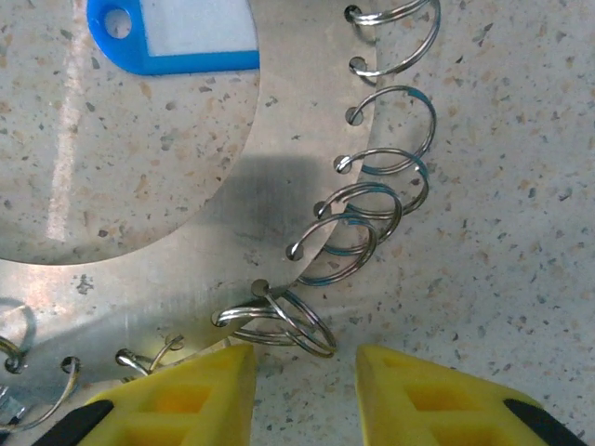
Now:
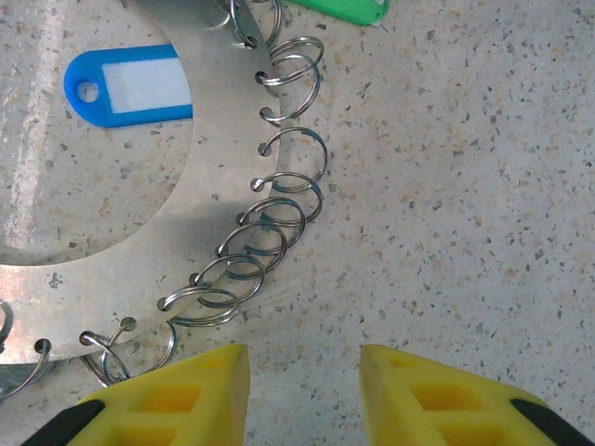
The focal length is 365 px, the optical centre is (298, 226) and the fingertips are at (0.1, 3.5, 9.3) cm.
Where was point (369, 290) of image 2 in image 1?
[468, 300]
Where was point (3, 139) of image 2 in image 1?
[16, 95]
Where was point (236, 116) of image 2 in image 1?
[318, 69]
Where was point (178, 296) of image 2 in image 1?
[238, 309]
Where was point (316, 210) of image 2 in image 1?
[417, 200]
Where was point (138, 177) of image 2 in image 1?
[184, 148]
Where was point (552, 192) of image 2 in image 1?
out of view
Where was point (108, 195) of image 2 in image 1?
[145, 171]
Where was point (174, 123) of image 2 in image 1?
[230, 76]
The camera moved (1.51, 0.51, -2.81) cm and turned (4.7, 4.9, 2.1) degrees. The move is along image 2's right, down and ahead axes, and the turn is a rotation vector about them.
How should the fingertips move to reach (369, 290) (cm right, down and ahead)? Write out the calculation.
Match in image 1: (468, 300)
Lens distortion: small
Without the rotation = (468, 300) rotated by (-4.7, -4.9, -2.1) degrees = (437, 323)
Parallax in x = 437 − 369 = 68 px
Pixels from centre = 437 − 298 = 139 px
Depth = (focal length × move right − pixels from centre × move ahead) / parallax = (365 × 1.51 − 139 × (-2.81)) / 68 = (551.15 − (-390.59)) / 68 = 941.74 / 68 = 13.8 cm
Right of the camera = (x − centre x) × depth / focal length = (369 − 298) × 13.8 / 365 = 2.7 cm
Down from the camera = (y − centre y) × depth / focal length = (290 − 226) × 13.8 / 365 = 2.4 cm
From the fingertips = (right, down, depth) − fingertips = (2.7, 2.4, 13.8) − (0.1, 3.5, 9.3) = (2.6, -1.1, 4.5) cm
Between the fingers? no
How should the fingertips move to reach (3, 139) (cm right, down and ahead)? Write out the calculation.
Match in image 1: (16, 95)
Lens distortion: small
Without the rotation = (16, 95) rotated by (-4.7, -4.9, -2.1) degrees = (-34, 131)
Parallax in x = -34 − 3 = -37 px
Pixels from centre = -34 − 298 = -332 px
Depth = (focal length × move right − pixels from centre × move ahead) / parallax = (365 × 1.51 − (-332) × (-2.81)) / (-37) = (551.15 − 932.92) / (-37) = -381.77 / (-37) = 10.3 cm
Right of the camera ≈ -8.5 cm
Down from the camera ≈ -2.5 cm
From the fingertips = (right, down, depth) − fingertips = (-8.5, -2.5, 10.3) − (0.1, 3.5, 9.3) = (-8.6, -6.0, 1.0) cm
Between the fingers? no
